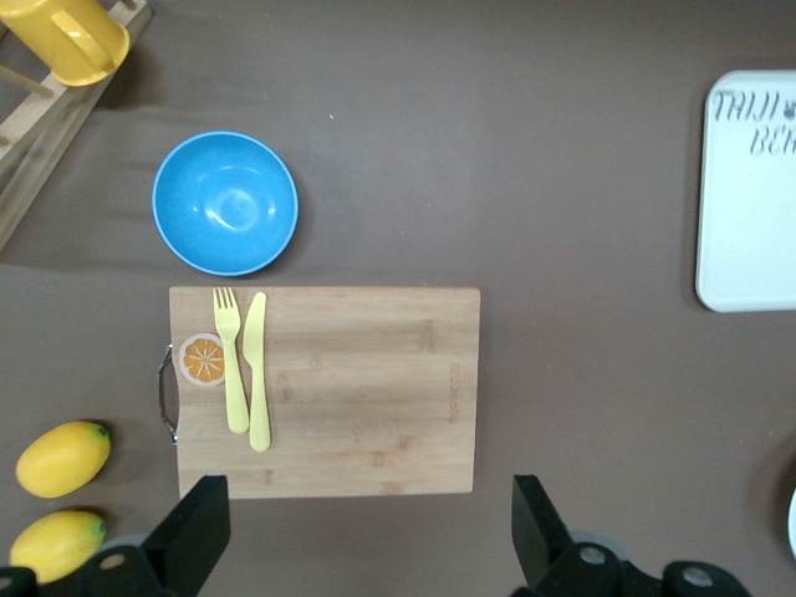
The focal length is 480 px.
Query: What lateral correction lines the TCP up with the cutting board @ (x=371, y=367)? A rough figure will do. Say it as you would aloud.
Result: left: twenty-four millimetres
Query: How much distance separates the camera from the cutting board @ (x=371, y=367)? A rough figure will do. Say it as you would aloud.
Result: five hundred twenty-five millimetres
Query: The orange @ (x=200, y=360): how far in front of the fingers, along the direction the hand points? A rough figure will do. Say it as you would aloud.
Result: three hundred forty millimetres
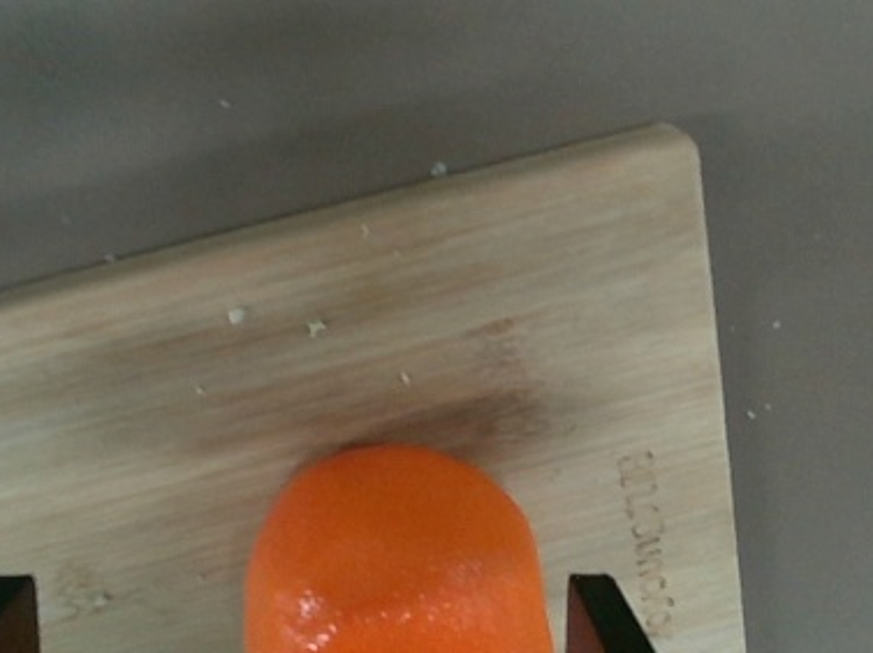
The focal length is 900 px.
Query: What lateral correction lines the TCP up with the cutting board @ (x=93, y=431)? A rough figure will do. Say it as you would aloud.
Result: left: fifty-six millimetres
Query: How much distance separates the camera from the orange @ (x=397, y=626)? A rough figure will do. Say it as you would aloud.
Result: one hundred eighty-three millimetres
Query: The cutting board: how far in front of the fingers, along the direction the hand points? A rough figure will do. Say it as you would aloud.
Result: fifty-eight millimetres
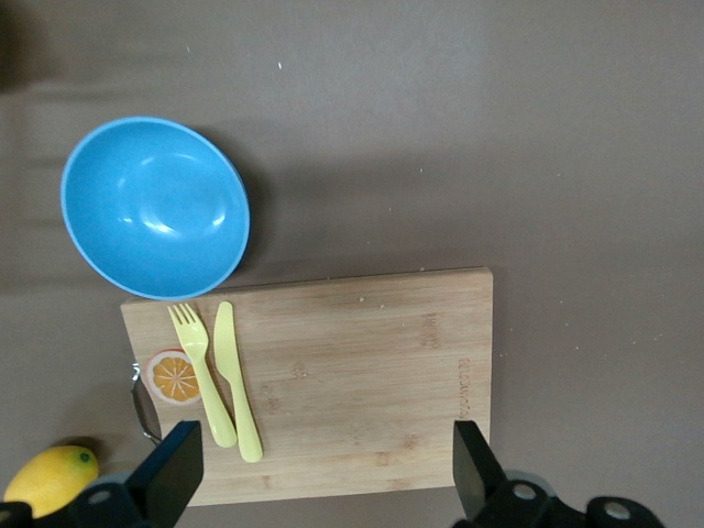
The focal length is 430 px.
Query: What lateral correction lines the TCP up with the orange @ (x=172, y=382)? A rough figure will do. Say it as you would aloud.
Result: left: one hundred sixty-one millimetres
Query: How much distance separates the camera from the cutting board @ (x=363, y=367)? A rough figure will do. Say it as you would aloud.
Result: three hundred ninety-six millimetres
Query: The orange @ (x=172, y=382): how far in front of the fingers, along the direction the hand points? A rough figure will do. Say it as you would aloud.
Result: two hundred twenty-five millimetres
